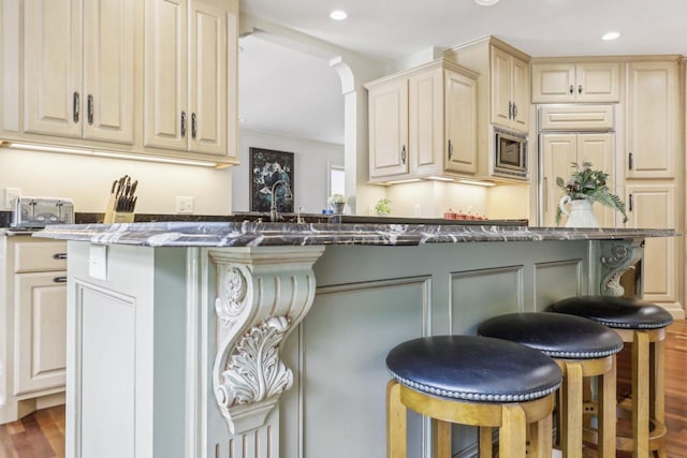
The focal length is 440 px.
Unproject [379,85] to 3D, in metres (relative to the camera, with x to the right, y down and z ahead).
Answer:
(0.35, -1.41, 4.33)

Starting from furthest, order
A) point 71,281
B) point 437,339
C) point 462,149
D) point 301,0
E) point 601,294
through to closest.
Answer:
point 462,149
point 301,0
point 601,294
point 71,281
point 437,339

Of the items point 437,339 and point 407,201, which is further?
point 407,201

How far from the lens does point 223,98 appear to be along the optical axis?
3.01 m

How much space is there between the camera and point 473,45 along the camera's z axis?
13.4 feet

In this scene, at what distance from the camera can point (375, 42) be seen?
13.4 feet

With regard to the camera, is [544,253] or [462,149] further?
[462,149]

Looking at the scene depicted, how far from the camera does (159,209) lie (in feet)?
9.63

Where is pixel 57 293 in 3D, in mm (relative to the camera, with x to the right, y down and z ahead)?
(-1372, 309, 2113)

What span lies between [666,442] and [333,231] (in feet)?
5.99

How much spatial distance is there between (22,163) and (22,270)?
0.78 metres

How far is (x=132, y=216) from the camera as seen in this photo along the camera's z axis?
1771 mm

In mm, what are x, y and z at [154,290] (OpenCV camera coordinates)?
(-337, 109, 783)

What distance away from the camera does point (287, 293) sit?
2.44 feet

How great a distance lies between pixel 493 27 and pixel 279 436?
12.7 ft

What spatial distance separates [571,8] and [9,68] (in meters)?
3.78

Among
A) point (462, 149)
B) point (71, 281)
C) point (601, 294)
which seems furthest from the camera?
point (462, 149)

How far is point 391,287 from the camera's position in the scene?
1135 mm

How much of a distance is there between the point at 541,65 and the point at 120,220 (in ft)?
14.0

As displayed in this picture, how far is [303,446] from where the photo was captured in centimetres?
96

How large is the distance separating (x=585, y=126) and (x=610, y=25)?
0.99 meters

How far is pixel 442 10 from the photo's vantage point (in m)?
3.47

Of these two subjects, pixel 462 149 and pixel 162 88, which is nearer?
pixel 162 88
